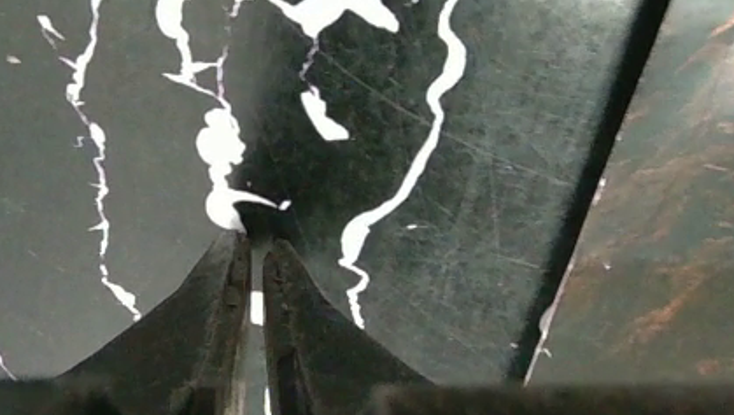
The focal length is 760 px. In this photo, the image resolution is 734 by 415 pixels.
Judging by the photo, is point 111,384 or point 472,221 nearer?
point 111,384

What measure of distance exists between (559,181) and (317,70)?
0.044 metres

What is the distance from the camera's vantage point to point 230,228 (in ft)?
0.480

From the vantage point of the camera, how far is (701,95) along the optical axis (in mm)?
115

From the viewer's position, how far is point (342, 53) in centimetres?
11.7

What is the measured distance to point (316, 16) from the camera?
4.47 inches

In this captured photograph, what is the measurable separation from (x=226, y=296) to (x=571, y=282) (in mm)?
67

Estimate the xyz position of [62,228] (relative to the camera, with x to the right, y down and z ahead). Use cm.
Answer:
(-6.3, 0.4, 15.0)

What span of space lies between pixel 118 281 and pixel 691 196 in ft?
0.365

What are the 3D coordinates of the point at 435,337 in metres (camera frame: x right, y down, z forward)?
(0.013, 0.027, 0.162)

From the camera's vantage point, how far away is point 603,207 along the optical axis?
5.21 inches

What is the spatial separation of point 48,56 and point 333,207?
0.187ft

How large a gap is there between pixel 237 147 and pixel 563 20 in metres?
0.057

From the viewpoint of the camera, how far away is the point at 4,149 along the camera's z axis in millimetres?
137

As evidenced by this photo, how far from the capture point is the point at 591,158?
0.127 m

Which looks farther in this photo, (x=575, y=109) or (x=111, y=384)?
(x=575, y=109)

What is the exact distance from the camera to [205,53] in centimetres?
11.9

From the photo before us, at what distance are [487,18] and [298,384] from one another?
6.1 cm

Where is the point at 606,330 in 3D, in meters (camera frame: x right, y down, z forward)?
(0.045, 0.023, 0.153)

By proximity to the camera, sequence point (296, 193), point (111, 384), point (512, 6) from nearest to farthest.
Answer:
point (111, 384)
point (512, 6)
point (296, 193)

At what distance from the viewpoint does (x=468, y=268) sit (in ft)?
0.483

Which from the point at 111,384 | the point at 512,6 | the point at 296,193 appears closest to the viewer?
the point at 111,384

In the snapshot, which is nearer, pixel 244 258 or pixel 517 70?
pixel 517 70
